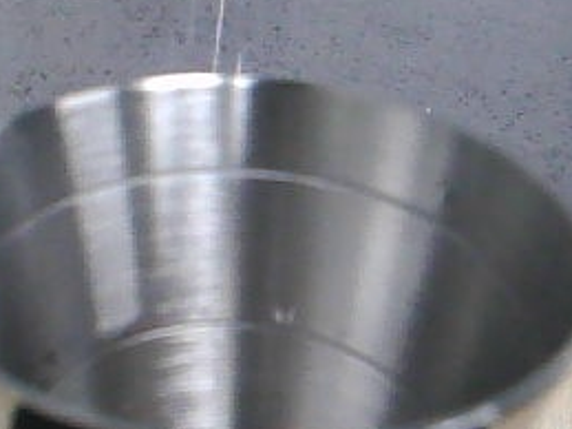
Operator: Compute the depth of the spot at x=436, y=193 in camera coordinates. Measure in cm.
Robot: About 8.8 cm from the camera.
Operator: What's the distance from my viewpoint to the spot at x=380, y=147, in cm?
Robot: I'd estimate 8.9 cm.
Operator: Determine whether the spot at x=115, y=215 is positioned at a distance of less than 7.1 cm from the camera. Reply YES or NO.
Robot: NO
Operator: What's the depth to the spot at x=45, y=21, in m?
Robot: Estimated at 0.444 m.
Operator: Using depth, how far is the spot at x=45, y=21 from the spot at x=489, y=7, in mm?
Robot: About 223 mm, straight-line.
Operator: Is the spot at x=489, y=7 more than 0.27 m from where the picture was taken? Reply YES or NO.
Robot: YES
